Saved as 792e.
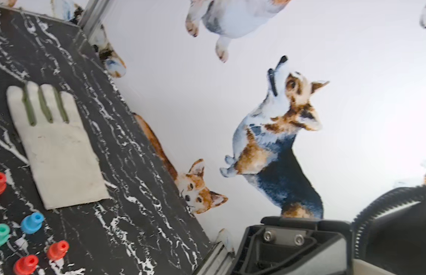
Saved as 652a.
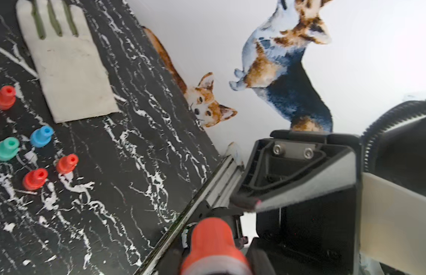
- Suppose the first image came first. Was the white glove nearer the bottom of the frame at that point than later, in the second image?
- Yes
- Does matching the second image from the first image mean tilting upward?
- No
